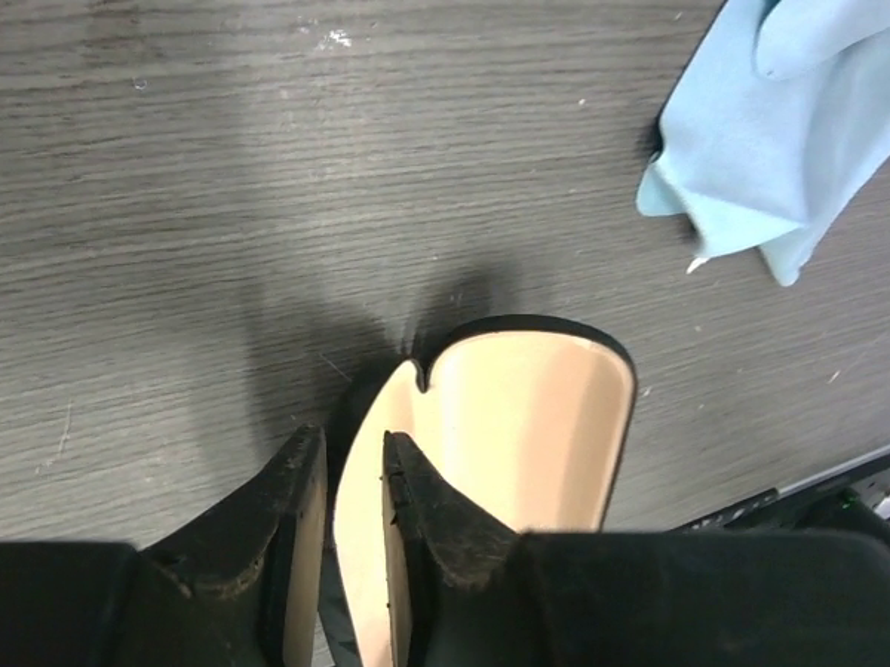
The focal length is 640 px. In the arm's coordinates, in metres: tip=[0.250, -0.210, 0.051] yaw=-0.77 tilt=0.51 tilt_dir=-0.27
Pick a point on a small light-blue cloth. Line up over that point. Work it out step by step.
Small light-blue cloth: pixel (818, 77)
Where the gripper would land: (291, 350)
Error right in the image ≈ 0.178 m
Error up in the image ≈ 0.056 m
Image right, in the arm's axes = (cos(yaw), sin(yaw)) = (cos(-0.77), sin(-0.77)) = (0.718, -0.696)
Image up, in the arm's axes = (-sin(yaw), cos(yaw)) = (0.696, 0.718)
Move = error right · image right + error up · image up = 0.178 · (0.718, -0.696) + 0.056 · (0.696, 0.718) = (0.167, -0.084) m
Target = tip + move = (0.250, -0.210) + (0.167, -0.084) = (0.417, -0.294) m
Distance to move = √(0.167² + (-0.084)²) = 0.187 m
Lined up before the move (within 0.02 m)? 0.187 ≥ 0.02, so no
